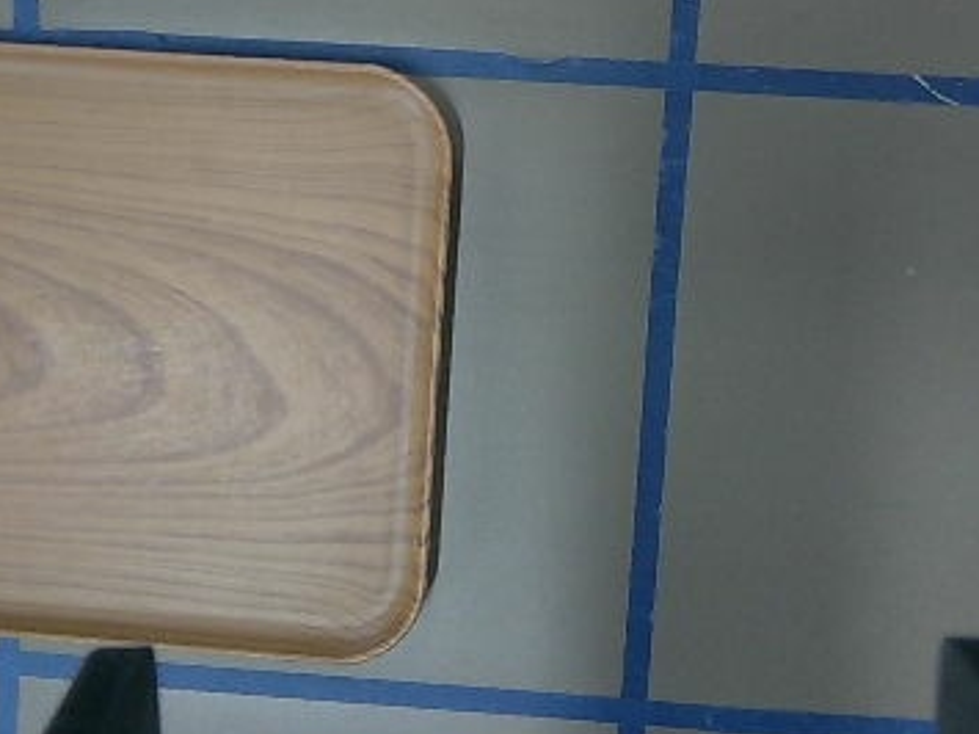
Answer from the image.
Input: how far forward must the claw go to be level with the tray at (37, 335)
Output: About 32.6 centimeters.
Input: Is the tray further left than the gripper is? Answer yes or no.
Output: Yes.
